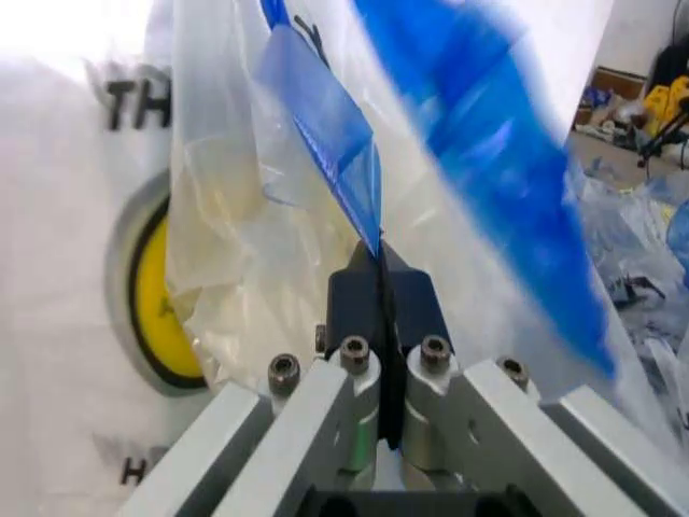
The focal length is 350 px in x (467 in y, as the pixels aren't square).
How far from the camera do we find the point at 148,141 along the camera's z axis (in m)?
0.174

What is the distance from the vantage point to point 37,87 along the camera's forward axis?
161 mm

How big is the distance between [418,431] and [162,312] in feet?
0.535

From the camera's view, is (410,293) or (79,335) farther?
(79,335)

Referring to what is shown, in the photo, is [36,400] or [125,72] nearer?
[125,72]

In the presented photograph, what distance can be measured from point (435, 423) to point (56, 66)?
19.6cm

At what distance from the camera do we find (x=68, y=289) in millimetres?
185

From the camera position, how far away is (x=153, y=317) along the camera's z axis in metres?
0.194

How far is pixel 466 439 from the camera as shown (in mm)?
73

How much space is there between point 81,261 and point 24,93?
6.2cm

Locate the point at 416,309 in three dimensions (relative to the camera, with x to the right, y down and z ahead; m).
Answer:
(0.021, 0.010, 0.096)

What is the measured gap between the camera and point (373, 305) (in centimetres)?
9.9

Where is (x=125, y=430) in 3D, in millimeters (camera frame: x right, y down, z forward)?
(-127, 76, 205)

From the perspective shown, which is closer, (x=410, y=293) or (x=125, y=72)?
(x=410, y=293)

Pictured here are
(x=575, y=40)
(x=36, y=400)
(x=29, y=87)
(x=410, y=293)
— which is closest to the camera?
(x=410, y=293)

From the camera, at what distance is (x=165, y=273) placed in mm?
192

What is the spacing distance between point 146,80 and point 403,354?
16.1 centimetres

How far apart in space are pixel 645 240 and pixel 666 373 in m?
0.349

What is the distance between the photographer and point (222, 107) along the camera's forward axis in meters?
0.177

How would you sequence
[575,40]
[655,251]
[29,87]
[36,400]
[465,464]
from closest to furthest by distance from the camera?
1. [465,464]
2. [29,87]
3. [36,400]
4. [575,40]
5. [655,251]

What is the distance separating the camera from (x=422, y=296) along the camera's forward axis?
0.332 feet

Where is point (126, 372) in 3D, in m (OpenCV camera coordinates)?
(-0.121, 0.048, 0.196)

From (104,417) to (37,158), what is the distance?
0.112 metres
